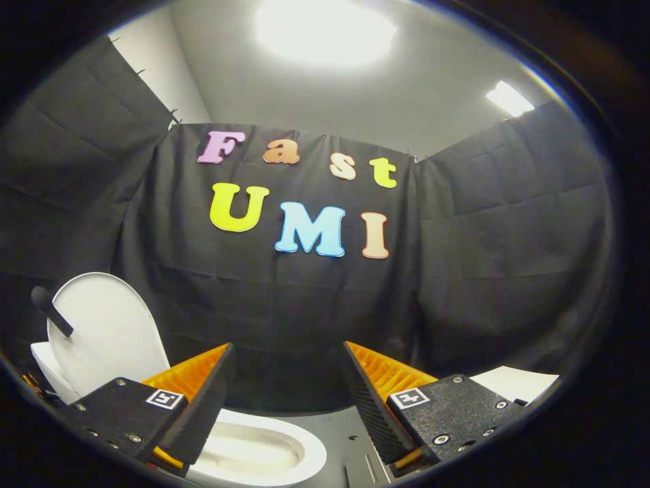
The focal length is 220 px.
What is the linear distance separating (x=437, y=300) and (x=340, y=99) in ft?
6.544

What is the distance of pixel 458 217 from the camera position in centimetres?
109.2

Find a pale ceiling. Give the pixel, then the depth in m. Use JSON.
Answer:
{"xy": [342, 88], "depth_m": 1.532}

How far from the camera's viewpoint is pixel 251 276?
1.028m

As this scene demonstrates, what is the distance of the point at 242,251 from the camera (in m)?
1.050

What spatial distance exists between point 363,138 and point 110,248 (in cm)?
213.3

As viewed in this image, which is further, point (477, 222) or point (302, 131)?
point (302, 131)

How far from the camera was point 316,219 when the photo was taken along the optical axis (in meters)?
1.201

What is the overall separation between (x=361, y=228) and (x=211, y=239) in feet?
2.686

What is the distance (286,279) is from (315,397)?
0.810m

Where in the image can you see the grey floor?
[349, 434]

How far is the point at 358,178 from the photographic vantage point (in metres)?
1.365

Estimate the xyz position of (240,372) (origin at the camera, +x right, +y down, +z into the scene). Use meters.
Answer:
(-0.404, 0.745, 0.882)

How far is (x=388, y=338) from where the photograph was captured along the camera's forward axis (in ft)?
3.744

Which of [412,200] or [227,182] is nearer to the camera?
[227,182]

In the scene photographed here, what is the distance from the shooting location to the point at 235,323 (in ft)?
3.089

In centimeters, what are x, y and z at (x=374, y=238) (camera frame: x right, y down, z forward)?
(28.8, -3.9, 125.8)

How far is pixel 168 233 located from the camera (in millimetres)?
950
